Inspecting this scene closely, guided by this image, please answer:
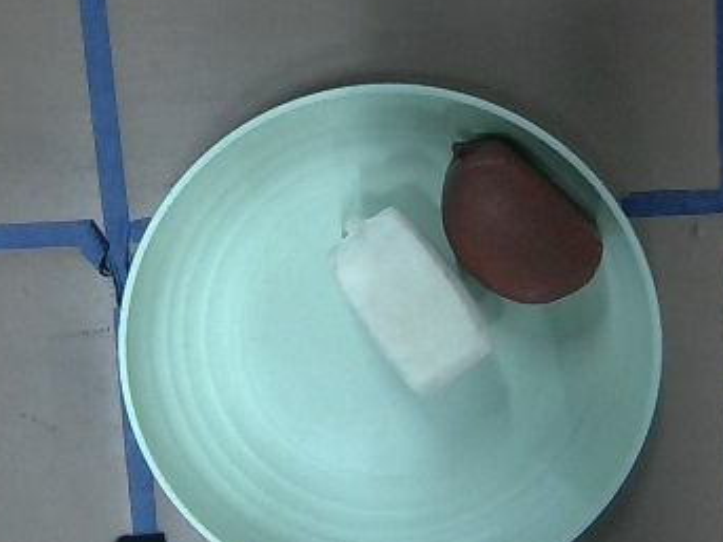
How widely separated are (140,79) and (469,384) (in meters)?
0.174

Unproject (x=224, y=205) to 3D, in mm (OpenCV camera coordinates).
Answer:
(-52, -25, 370)

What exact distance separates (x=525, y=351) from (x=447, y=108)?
0.337 feet

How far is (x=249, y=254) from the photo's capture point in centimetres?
37.8

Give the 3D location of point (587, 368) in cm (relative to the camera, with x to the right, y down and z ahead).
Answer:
(8.8, 3.8, 38.2)

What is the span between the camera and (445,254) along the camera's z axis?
14.83 inches

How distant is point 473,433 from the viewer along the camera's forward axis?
39.3 centimetres

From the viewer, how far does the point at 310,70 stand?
36.9cm

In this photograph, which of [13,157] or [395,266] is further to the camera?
[13,157]

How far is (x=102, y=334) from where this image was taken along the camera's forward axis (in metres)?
0.392

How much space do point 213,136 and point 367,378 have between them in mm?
112

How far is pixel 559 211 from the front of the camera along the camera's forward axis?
13.27 inches

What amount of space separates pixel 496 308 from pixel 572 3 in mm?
121

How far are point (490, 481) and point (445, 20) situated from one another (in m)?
0.182

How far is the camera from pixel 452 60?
0.367 m

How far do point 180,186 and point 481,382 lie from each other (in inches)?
5.50

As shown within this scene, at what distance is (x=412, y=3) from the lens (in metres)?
0.363

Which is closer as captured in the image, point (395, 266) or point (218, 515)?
point (395, 266)

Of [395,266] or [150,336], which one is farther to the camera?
[150,336]

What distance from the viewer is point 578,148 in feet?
1.225

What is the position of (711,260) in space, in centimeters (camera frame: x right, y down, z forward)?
(13.7, -0.4, 38.1)
